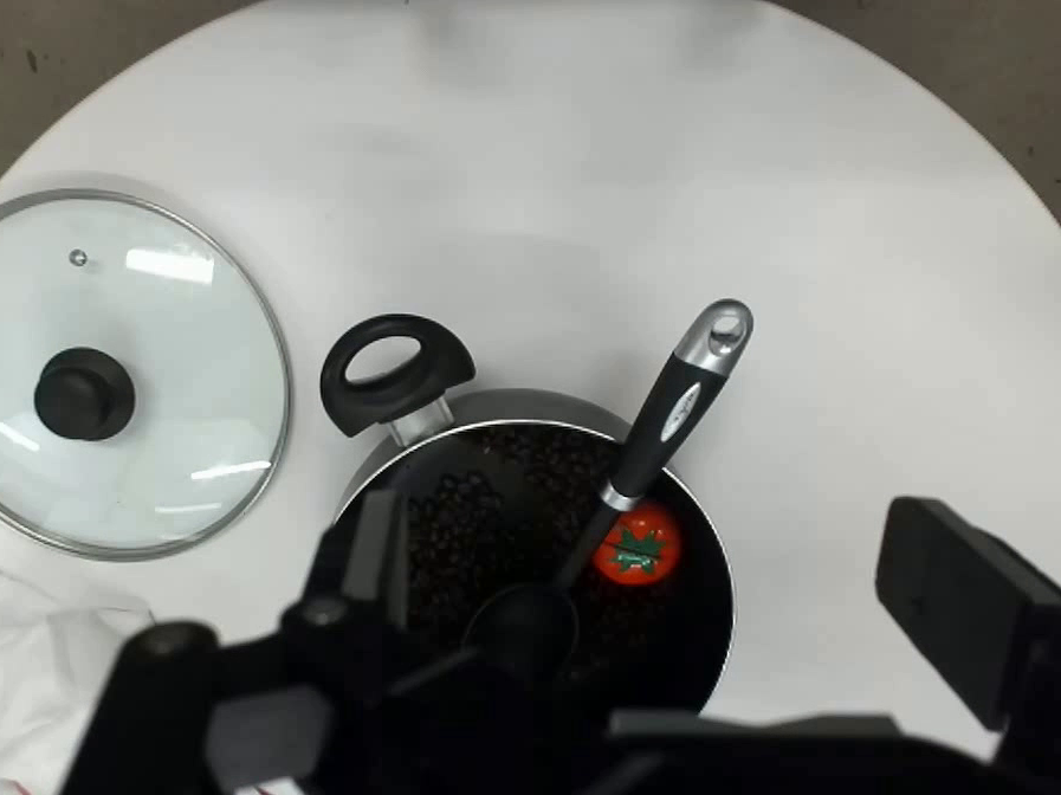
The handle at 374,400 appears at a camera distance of 18.4 in.
